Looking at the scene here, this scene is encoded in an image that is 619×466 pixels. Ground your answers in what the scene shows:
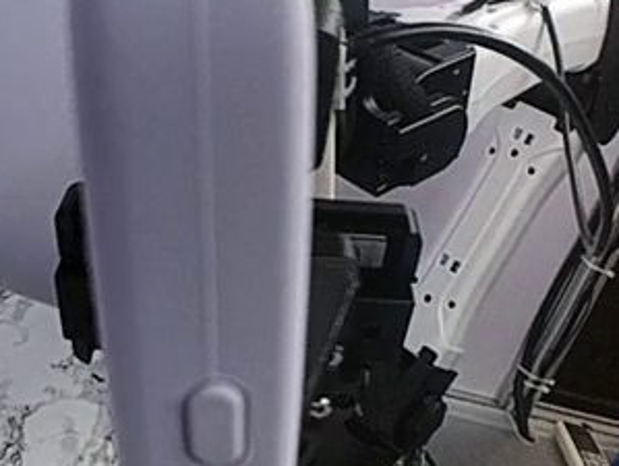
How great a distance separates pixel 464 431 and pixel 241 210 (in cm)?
72.9

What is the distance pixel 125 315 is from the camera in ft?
0.16

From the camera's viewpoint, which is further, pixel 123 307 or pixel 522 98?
pixel 522 98

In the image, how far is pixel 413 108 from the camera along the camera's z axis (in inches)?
11.23

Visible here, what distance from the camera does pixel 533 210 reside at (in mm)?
510

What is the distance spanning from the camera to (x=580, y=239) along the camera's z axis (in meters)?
0.75

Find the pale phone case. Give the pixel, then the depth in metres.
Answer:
(189,164), 0.044 metres

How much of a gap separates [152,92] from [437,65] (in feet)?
0.92

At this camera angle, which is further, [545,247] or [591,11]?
[545,247]

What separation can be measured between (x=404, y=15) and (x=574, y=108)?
15.4cm

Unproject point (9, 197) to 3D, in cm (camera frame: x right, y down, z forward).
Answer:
(-30.9, -3.3, 67.5)

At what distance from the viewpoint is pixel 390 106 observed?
0.935 ft

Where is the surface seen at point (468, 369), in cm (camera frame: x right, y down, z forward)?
(18.8, 16.0, 79.7)

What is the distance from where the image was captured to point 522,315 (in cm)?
77.7

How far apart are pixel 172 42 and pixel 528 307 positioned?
0.78 metres

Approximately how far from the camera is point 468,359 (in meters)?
0.79

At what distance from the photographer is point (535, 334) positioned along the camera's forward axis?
778 millimetres

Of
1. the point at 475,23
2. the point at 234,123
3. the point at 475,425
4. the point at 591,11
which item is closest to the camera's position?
the point at 234,123
